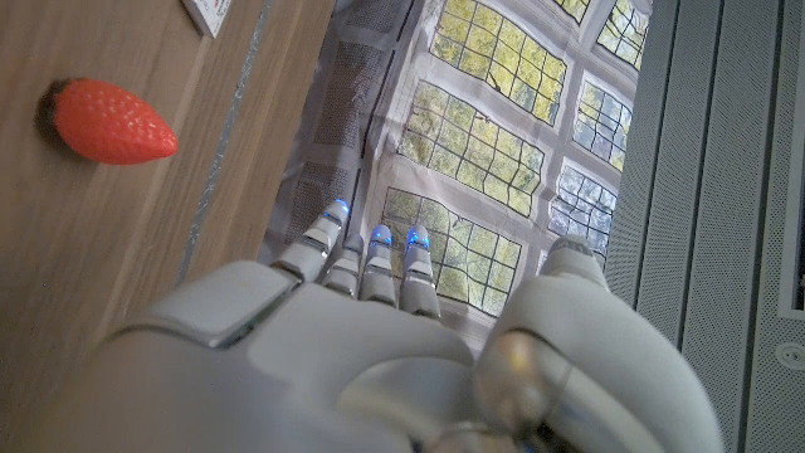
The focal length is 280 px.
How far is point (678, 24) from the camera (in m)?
1.44
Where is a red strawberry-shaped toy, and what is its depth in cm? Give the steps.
Position in the image: (112, 122)
Opposite edges: (91, 160), (126, 90)
Size in the image = sqrt((126 - 91)^2 + (160 - 90)^2) = 78 px
Actual size: about 4.1 cm
Depth = focal length * actual size / size in the image = 280 * 4.1 / 78 = 14.7 cm
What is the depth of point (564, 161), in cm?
70.0
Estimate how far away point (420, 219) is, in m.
0.56
